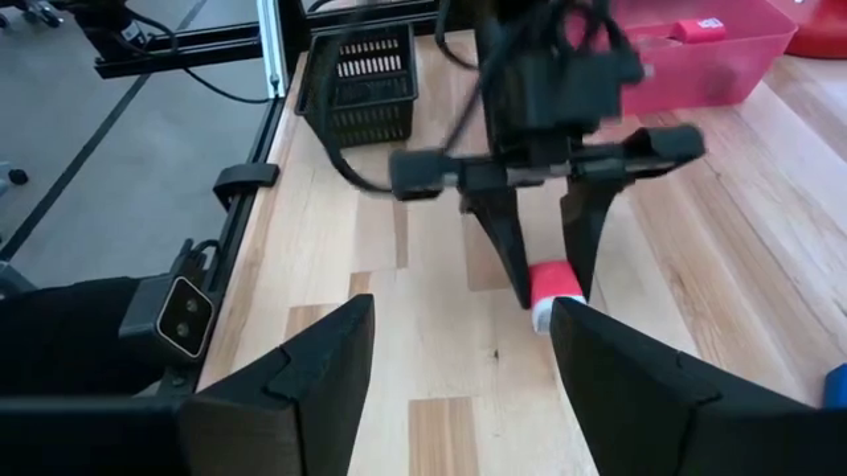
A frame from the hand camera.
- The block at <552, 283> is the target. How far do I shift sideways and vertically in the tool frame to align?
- 6.2 cm to the right, then 5.2 cm down
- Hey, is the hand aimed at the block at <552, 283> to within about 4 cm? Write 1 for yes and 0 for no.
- 0
